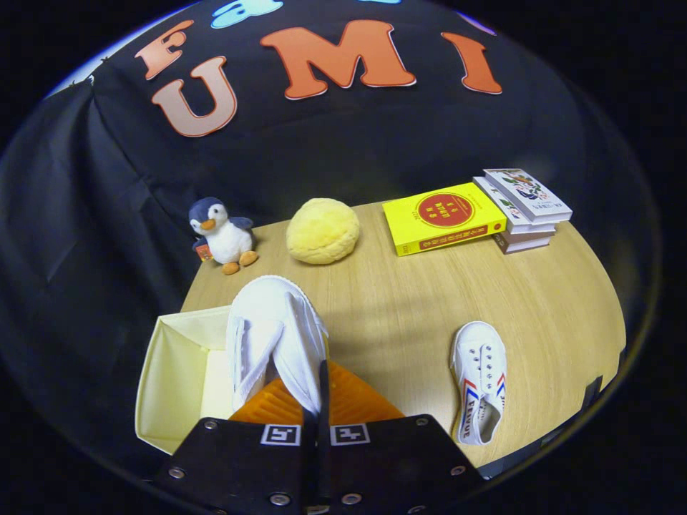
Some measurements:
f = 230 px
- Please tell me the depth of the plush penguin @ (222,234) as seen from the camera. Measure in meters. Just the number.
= 0.512
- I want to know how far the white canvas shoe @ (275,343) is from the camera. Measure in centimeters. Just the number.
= 11.9
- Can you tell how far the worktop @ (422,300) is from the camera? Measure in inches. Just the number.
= 16.1
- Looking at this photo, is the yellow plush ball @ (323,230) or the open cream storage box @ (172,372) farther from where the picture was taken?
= yellow plush ball
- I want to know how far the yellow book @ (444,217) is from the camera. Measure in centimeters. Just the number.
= 48.3
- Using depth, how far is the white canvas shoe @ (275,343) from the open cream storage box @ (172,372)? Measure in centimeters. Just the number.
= 31.4
